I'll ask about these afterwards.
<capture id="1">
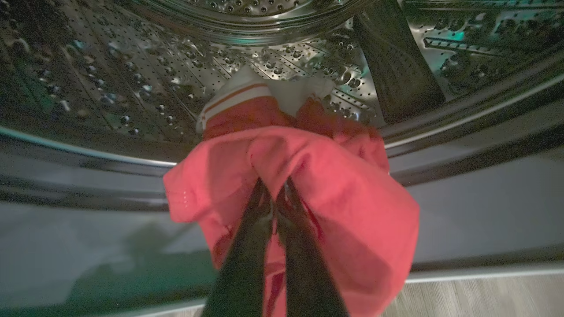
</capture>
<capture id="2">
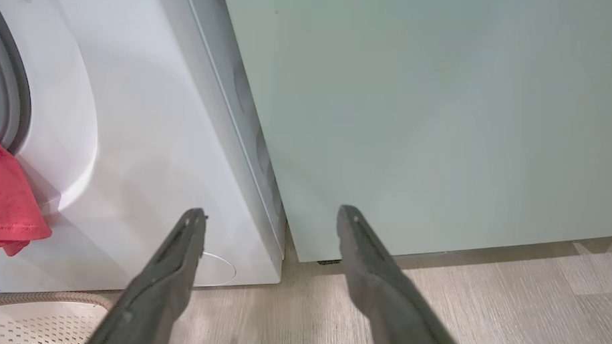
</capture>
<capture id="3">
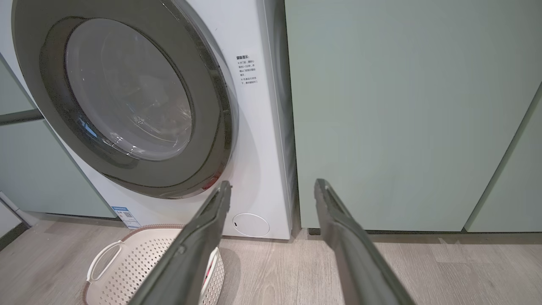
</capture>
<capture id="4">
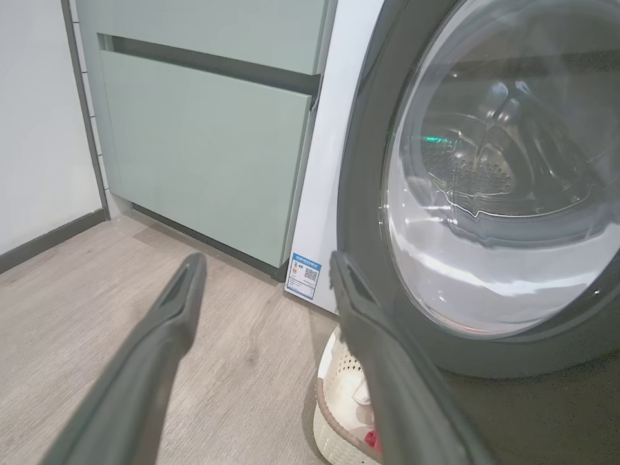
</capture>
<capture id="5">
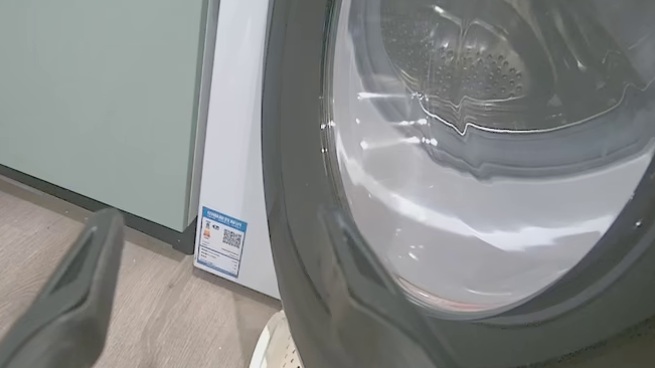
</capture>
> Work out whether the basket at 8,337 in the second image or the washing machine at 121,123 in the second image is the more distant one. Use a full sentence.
Ranking the basket at 8,337 in the second image and the washing machine at 121,123 in the second image by depth, the farther comes out as the basket.
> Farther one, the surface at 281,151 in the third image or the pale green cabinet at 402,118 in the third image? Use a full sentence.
Of the two, the surface at 281,151 in the third image and the pale green cabinet at 402,118 in the third image, the farther is the surface at 281,151 in the third image.
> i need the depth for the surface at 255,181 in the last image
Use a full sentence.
Relative to the camera, the surface at 255,181 in the last image sits at a depth of 62.8 centimetres.
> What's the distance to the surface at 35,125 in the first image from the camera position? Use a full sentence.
The distance from the camera to the surface at 35,125 in the first image is 11.7 centimetres.
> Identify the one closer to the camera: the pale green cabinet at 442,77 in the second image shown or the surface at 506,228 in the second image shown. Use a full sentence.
Of the pale green cabinet at 442,77 in the second image shown and the surface at 506,228 in the second image shown, the lower depth value goes to the pale green cabinet at 442,77 in the second image shown.
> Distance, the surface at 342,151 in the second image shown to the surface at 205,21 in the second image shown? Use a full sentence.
The direct distance between the surface at 342,151 in the second image shown and the surface at 205,21 in the second image shown works out to 15.7 centimetres.
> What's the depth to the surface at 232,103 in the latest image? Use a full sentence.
Along the camera's viewing axis, the surface at 232,103 in the latest image is 57.0 centimetres out.
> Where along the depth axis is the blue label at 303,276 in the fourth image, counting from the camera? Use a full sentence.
Along the camera's viewing axis, the blue label at 303,276 in the fourth image is 72.0 centimetres out.
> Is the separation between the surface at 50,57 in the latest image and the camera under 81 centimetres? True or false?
true
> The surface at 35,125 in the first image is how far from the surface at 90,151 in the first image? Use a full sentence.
A string stretched from the surface at 90,151 in the first image to the surface at 35,125 in the first image would measure 3.0 centimetres.
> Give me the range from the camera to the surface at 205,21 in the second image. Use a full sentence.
The distance between the lens and the surface at 205,21 in the second image is 22.3 centimetres.
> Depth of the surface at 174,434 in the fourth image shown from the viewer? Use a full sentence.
The surface at 174,434 in the fourth image shown has a depth from the camera of 50.8 centimetres.
